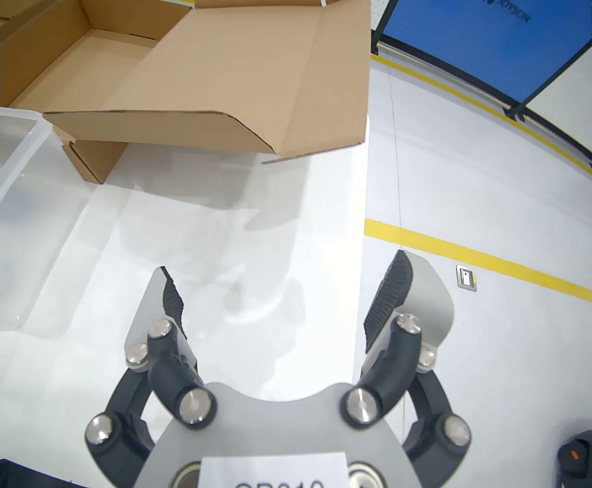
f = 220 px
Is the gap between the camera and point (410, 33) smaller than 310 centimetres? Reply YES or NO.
YES

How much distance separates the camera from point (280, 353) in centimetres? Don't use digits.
Twenty-two centimetres

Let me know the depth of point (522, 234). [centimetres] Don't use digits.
One hundred eighteen centimetres

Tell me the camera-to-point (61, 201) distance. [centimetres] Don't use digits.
Twenty-four centimetres

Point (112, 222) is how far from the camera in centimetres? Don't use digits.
Twenty-four centimetres

